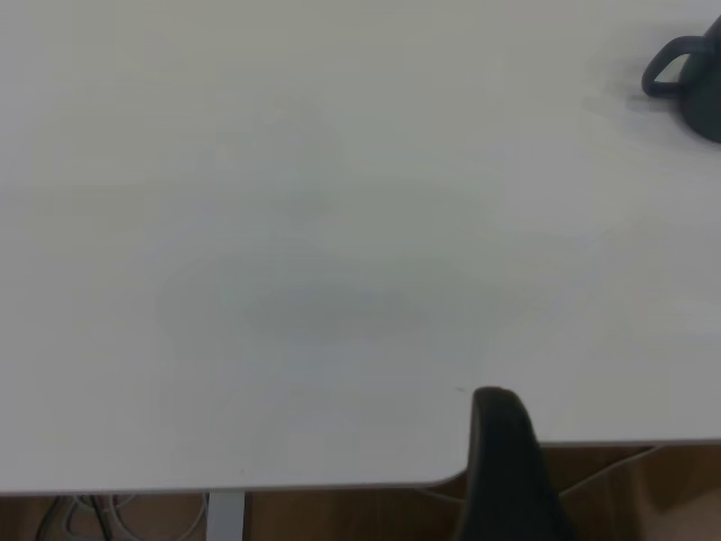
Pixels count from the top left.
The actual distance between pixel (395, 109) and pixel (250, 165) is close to 12.9 cm.
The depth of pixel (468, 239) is 52.4 cm.
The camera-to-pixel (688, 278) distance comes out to 51.4 cm.
